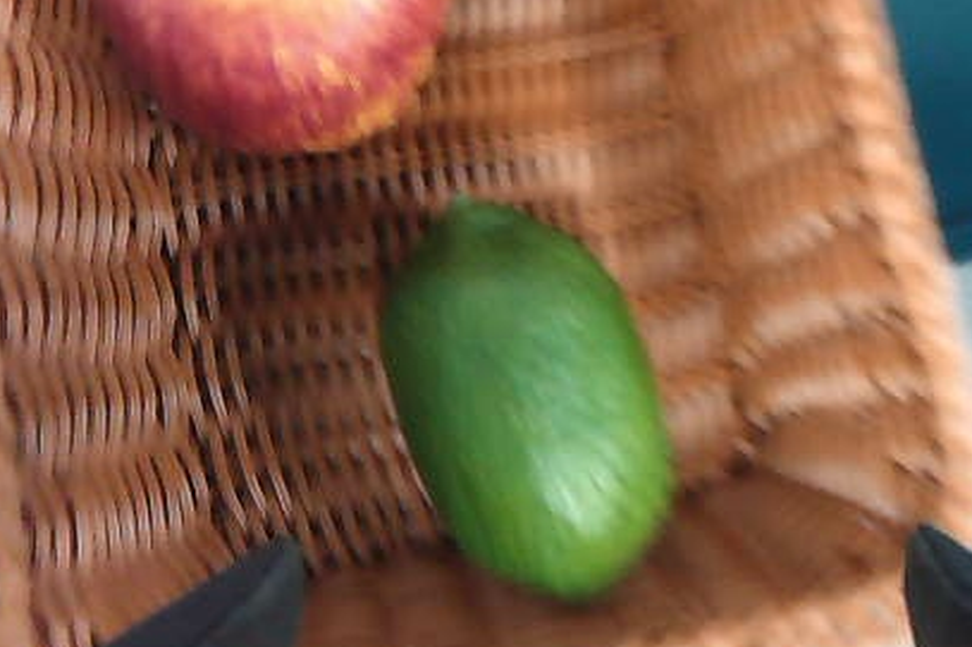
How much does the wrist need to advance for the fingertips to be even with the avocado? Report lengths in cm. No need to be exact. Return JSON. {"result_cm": 9}
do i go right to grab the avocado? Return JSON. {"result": false}
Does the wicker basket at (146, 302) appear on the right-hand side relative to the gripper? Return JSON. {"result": false}
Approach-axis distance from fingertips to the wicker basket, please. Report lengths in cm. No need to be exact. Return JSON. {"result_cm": 12}
